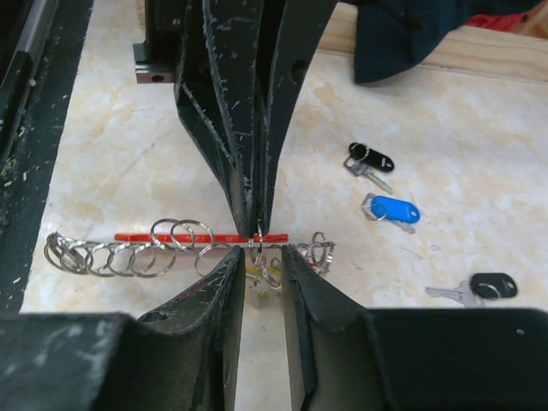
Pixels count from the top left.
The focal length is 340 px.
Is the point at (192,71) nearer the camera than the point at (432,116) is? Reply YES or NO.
YES.
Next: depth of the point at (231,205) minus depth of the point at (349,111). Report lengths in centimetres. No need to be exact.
I'd say -18 cm.
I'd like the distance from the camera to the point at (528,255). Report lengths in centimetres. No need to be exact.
Maybe 31 cm.
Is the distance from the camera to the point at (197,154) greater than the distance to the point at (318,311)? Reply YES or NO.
YES.
